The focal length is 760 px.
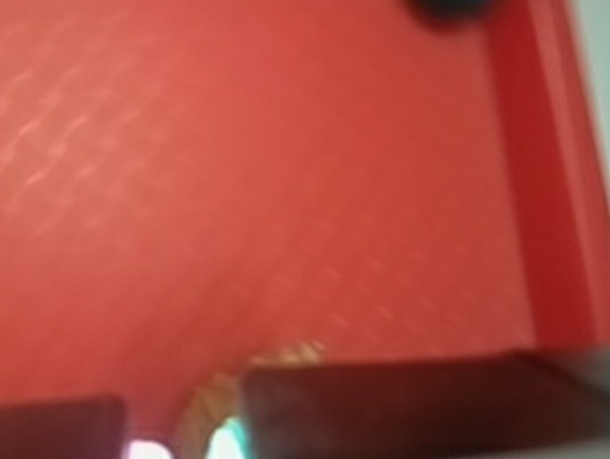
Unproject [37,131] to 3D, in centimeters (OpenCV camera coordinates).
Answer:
(-5.9, -2.2, 16.2)

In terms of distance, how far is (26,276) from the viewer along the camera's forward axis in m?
0.16

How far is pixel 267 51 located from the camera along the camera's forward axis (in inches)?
7.13

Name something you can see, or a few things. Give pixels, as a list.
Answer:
- shell (212, 411)

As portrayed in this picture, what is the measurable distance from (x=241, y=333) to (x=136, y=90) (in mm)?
61

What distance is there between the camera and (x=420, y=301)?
0.19 meters

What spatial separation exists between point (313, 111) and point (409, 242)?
40 mm

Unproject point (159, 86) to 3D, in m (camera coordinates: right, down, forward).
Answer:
(-0.033, -0.033, 0.172)

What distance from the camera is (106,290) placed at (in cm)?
16.6

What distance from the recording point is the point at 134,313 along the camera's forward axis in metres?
0.17

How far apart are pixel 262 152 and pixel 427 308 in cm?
5.6

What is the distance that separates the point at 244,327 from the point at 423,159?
6.1cm

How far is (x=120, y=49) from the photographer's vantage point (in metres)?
0.17

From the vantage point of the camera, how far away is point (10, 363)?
15.8 cm

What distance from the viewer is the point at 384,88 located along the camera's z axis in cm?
19.1
